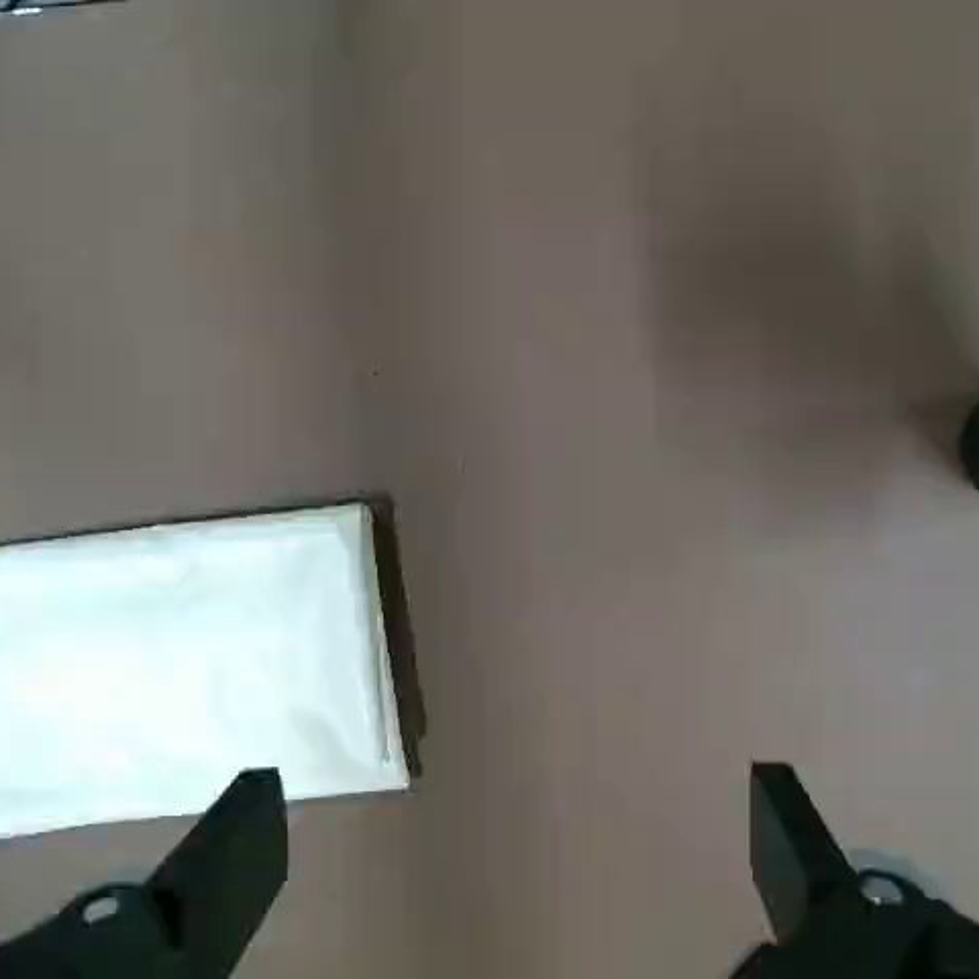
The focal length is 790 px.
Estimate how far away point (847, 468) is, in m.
0.631
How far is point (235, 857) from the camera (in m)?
0.119
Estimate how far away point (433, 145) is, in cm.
60.1
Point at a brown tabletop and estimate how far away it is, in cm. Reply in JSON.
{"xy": [688, 408], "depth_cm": 62.5}
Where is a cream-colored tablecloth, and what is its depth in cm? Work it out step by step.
Position in the image: (147, 663)
Endpoints: (137, 526), (173, 814)
Span in pixels = √((173 − 137)² + (814 − 526)²) = 290 px
Physical span ≈ 24.4 cm
Depth = focal length × physical span ÷ span in pixels = 790 × 24.4 ÷ 290 = 66.5 cm
